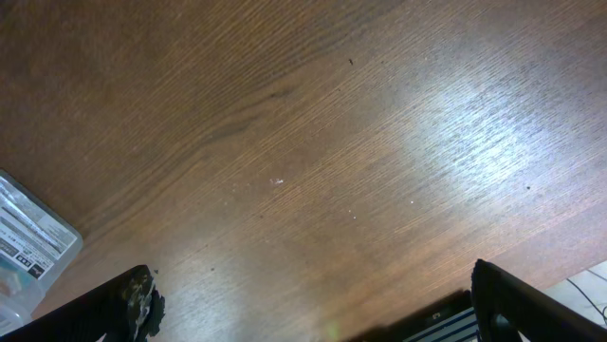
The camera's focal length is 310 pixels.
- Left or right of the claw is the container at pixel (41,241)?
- left
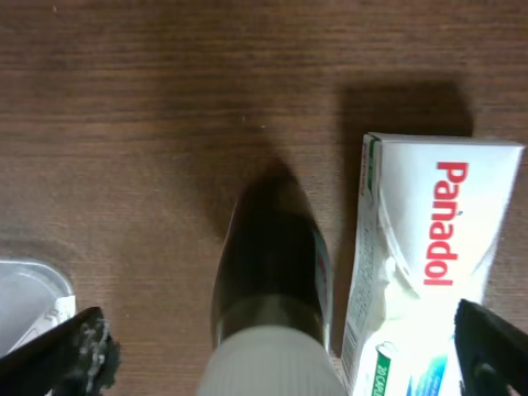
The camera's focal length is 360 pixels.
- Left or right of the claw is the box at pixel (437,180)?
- right
